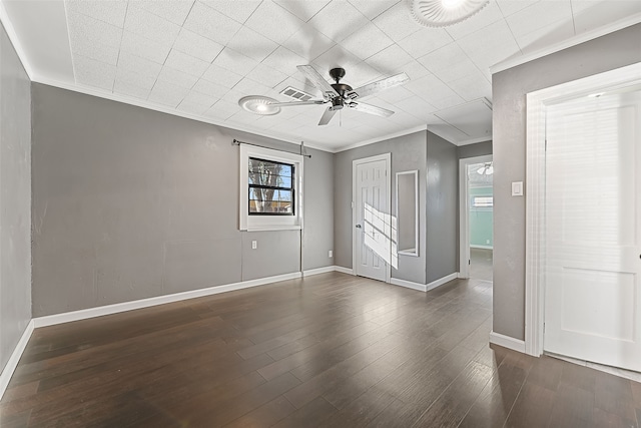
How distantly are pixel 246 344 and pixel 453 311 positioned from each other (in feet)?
8.28

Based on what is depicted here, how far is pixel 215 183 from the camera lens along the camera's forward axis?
4.02 meters

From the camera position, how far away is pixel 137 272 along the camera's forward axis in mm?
3309

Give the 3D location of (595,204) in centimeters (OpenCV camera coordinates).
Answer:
(222, -7, 211)

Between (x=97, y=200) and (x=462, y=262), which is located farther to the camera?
(x=462, y=262)

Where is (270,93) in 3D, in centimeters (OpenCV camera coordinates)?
(-59, -143, 309)

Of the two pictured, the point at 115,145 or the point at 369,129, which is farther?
the point at 369,129

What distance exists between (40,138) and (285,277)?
368cm

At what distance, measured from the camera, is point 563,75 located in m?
2.15

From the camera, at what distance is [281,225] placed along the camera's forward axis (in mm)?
4902

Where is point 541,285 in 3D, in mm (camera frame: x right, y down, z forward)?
(1908, 614, 2250)

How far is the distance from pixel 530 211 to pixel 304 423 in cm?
241

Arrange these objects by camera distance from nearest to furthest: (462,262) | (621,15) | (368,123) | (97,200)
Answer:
1. (621,15)
2. (97,200)
3. (368,123)
4. (462,262)

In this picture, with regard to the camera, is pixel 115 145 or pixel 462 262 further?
pixel 462 262

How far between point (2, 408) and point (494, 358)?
11.4 ft

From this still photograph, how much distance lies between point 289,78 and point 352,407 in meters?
2.91

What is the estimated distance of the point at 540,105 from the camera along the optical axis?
225 centimetres

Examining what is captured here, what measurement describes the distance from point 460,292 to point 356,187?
2.59 metres

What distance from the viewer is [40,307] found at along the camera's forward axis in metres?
2.74

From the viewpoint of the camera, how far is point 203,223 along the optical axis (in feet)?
12.8

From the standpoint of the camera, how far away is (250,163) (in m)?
4.49

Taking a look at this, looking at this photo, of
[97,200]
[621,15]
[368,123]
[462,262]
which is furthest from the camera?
[462,262]

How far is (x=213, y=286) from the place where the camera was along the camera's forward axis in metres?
3.96
